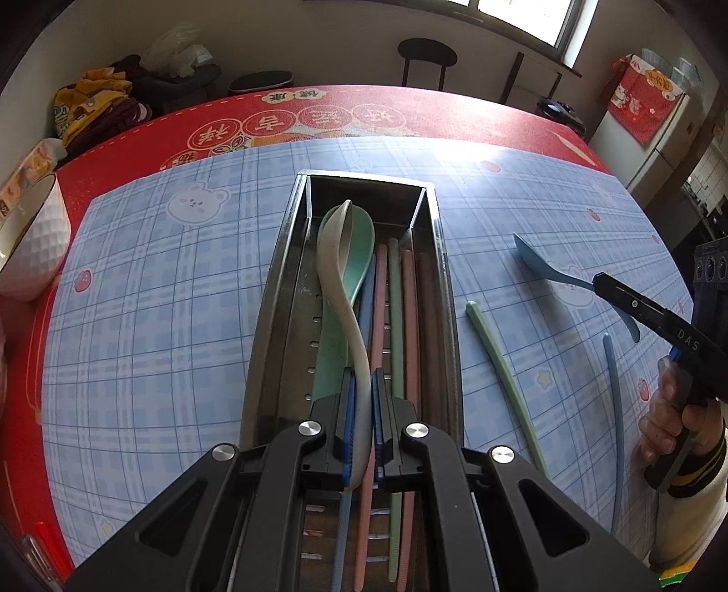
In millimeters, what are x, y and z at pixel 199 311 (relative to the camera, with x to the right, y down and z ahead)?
(-108, 6, 164)

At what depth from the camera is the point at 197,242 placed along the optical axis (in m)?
0.189

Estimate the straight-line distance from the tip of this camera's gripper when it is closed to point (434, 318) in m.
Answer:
0.050

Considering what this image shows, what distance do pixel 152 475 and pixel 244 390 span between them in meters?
0.089

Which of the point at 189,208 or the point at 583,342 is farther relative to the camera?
the point at 189,208

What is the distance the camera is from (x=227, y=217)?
0.204 m

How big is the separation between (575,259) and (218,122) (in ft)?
1.545

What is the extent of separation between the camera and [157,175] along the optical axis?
0.746 feet

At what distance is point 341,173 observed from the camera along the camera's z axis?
180 mm

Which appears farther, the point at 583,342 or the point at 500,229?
the point at 500,229

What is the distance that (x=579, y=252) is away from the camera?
0.237m

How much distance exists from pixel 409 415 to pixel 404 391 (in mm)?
64

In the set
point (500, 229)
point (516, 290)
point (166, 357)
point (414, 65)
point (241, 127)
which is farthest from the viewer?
point (414, 65)

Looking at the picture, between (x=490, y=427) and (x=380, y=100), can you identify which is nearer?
(x=490, y=427)

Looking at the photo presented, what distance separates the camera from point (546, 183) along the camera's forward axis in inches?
11.64

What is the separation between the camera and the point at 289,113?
302 millimetres

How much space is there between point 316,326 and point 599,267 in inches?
12.34

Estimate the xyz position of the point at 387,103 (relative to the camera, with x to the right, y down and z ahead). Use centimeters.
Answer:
(3.8, -30.0, 34.3)

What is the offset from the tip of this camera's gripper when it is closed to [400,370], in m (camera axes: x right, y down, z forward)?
(0.022, 0.004, 0.027)

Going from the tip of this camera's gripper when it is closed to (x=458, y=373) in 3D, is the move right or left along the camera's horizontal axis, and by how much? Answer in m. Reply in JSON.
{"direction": "right", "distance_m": 0.045}

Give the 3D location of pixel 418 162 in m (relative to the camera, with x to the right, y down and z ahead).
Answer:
(0.060, -0.149, 0.266)

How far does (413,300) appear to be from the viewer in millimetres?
177

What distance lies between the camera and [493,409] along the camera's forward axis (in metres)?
0.155

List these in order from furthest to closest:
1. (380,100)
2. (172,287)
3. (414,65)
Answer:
(414,65)
(380,100)
(172,287)

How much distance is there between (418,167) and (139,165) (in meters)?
0.343

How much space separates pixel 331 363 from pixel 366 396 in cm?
4.4

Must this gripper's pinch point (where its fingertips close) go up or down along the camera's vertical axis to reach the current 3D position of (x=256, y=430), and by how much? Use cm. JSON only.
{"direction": "down", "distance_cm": 1.8}
